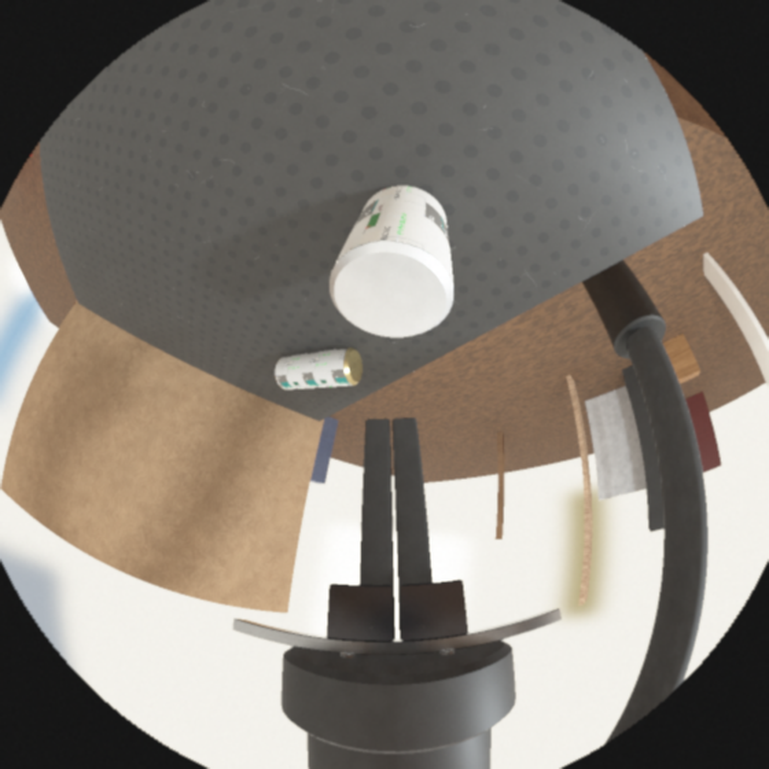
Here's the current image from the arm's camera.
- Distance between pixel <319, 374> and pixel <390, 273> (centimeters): 25.1 cm
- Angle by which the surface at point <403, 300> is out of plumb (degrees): 90 deg
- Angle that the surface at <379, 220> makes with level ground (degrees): 90 deg
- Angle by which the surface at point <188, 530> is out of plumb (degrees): 0 deg
